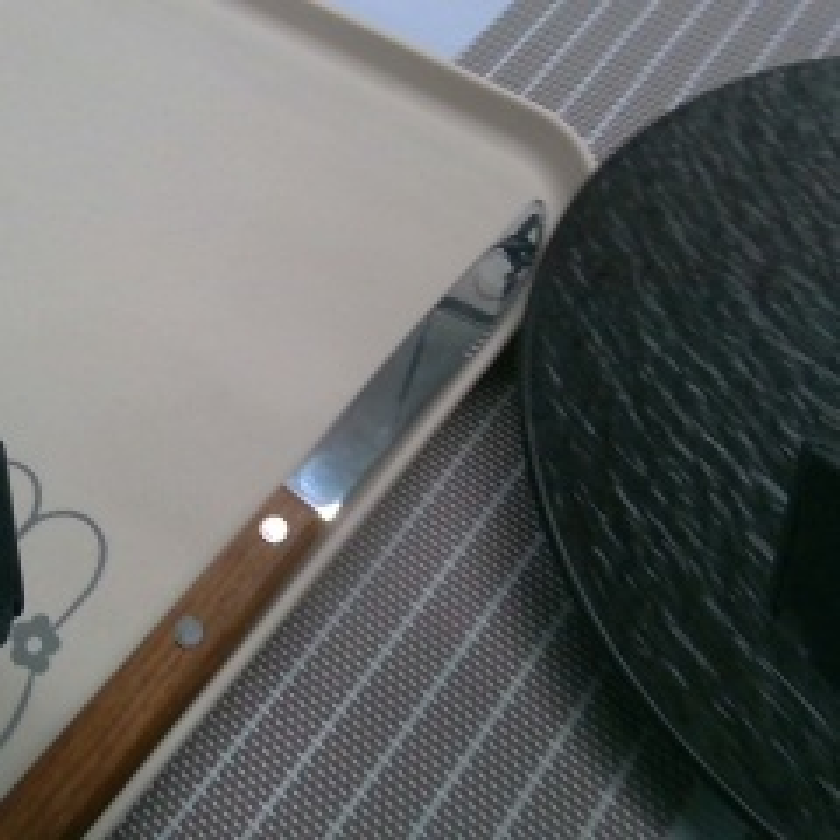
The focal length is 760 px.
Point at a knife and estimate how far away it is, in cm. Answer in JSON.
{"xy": [82, 771], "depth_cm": 14.0}
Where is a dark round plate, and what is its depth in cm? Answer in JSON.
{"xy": [799, 292], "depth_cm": 17.9}
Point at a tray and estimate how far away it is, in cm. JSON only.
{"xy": [78, 229], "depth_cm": 21.1}
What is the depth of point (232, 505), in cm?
17.5
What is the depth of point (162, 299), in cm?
20.0
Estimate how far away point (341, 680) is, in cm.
15.8
